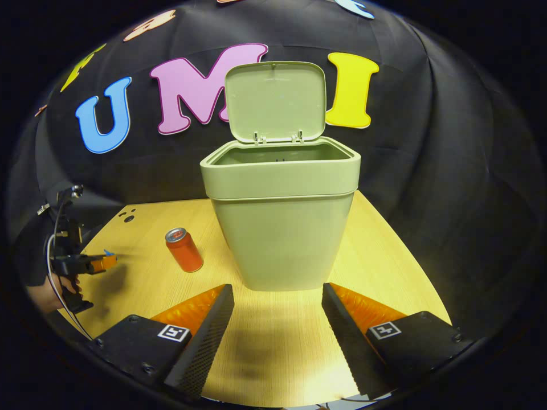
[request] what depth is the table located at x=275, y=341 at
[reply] ~8.8 in
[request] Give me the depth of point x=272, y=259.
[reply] ~10.3 in
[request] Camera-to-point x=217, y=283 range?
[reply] ~14.0 in
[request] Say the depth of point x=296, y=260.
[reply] ~10.3 in
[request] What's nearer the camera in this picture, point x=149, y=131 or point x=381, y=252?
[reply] point x=381, y=252
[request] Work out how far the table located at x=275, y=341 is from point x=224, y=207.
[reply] ~10.5 in
